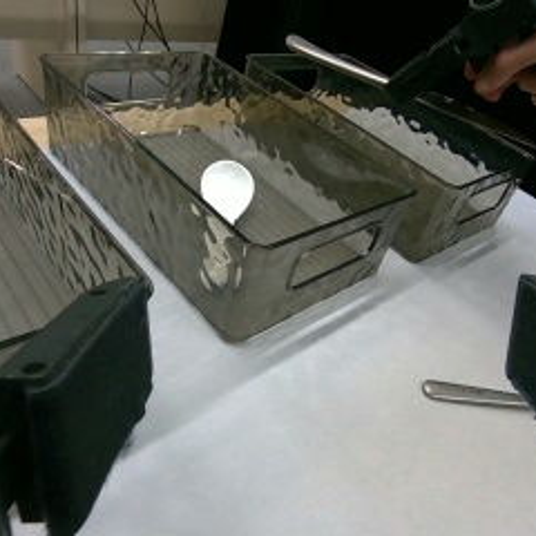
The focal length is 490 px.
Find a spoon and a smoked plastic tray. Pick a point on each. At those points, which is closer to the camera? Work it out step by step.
Spoon: at (224, 179), depth ≈ 39.2 cm
Smoked plastic tray: at (155, 115), depth ≈ 45.8 cm
Compare the depths: 39.2 < 45.8
Closer to the camera: spoon
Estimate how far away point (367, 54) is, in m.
1.149
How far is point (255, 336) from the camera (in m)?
0.301
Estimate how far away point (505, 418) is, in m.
0.299
